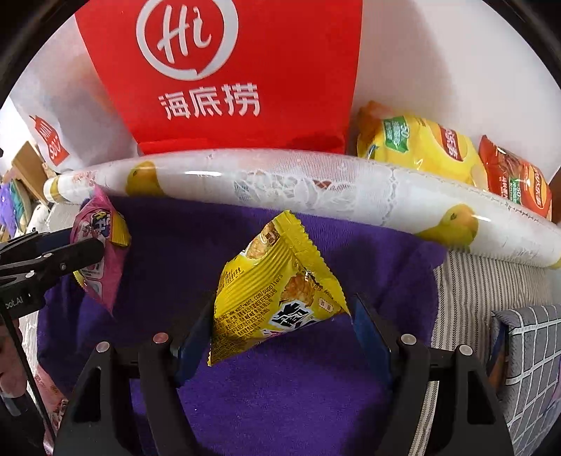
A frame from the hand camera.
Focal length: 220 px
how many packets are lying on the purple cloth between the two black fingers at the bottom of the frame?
There is one packet between them.

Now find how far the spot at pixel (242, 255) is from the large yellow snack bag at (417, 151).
0.180 m

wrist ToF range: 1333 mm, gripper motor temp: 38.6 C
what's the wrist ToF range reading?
1333 mm

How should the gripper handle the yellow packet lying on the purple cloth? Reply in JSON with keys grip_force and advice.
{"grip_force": "low", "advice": "Close slowly and don't squeeze hard, the packet could burst or its contents get crushed."}

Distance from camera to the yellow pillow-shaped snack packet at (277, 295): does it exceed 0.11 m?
No

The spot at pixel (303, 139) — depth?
0.152 m

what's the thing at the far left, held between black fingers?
a pink snack packet

